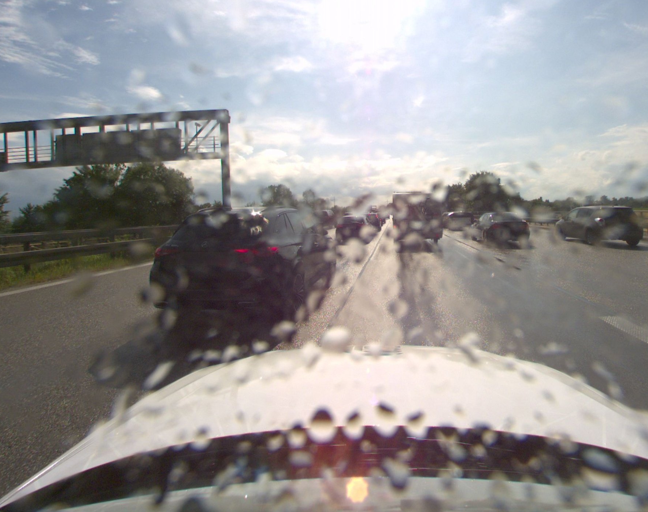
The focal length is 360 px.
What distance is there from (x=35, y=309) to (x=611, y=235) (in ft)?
54.2

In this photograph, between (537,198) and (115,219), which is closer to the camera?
(115,219)

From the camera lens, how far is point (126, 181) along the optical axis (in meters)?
45.6

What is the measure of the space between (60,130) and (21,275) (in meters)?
18.7

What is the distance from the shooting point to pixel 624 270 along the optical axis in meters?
7.90

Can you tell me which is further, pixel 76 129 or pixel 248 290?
pixel 76 129

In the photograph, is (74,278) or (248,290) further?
(74,278)

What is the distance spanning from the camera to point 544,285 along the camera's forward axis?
6651 mm

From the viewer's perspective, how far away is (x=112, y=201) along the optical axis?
148ft

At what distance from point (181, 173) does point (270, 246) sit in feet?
177

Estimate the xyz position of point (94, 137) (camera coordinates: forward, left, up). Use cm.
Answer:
(2458, 1485, 778)

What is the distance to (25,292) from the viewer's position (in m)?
8.41

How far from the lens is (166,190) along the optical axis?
50.1 meters

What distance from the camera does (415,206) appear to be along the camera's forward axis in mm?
14443

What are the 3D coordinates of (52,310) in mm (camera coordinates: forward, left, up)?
(6621, 4390, -831)

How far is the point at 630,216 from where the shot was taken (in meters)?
12.0

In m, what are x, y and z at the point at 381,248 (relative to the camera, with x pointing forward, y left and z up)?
(15.06, -2.53, 0.36)

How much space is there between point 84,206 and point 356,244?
3910 centimetres

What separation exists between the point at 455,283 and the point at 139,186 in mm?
49784

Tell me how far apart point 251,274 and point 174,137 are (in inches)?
875

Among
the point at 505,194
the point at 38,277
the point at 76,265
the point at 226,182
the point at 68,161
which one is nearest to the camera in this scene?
the point at 38,277

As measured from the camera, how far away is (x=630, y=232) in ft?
39.2

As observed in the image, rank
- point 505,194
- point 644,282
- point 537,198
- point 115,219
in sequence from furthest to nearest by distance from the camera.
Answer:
point 505,194 → point 537,198 → point 115,219 → point 644,282
